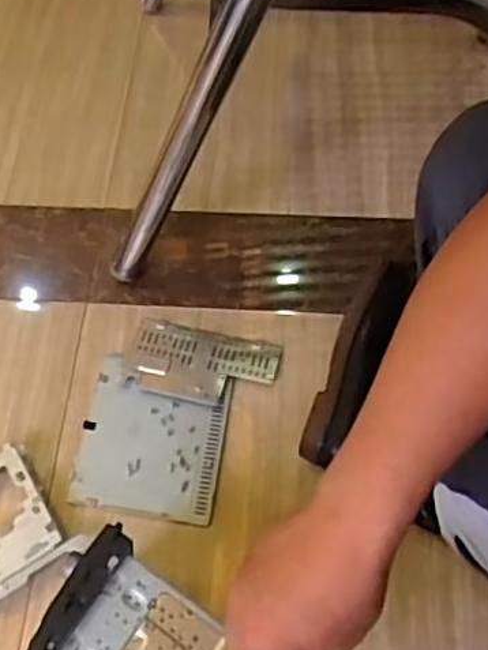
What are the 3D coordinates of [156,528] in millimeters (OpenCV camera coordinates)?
(-95, 216, 844)

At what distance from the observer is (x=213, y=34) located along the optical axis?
711 mm

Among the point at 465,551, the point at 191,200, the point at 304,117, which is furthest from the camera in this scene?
the point at 304,117

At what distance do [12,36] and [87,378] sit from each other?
0.674m

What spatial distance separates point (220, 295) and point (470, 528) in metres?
0.406

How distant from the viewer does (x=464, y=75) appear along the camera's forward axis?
128.1 centimetres

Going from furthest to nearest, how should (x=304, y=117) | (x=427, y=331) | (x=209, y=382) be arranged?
(x=304, y=117) > (x=209, y=382) > (x=427, y=331)

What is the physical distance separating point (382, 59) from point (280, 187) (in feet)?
1.217

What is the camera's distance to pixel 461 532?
2.628ft

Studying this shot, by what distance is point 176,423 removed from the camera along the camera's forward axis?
0.903 meters

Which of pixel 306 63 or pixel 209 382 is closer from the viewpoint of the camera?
pixel 209 382

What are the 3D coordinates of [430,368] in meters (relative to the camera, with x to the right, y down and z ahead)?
(0.098, 0.023, 0.419)

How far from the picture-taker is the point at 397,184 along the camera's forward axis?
1123mm

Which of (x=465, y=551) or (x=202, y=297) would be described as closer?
(x=465, y=551)

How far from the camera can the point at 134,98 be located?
43.70 inches

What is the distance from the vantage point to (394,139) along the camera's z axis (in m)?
1.188

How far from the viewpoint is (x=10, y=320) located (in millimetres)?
965

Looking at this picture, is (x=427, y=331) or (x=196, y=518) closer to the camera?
(x=427, y=331)

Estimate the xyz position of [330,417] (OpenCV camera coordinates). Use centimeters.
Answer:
(9.2, 9.7, 83.9)

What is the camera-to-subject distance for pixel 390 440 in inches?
16.89

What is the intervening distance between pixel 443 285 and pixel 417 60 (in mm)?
997

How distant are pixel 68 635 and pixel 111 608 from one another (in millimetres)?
36

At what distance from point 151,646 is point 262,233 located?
59.1 cm
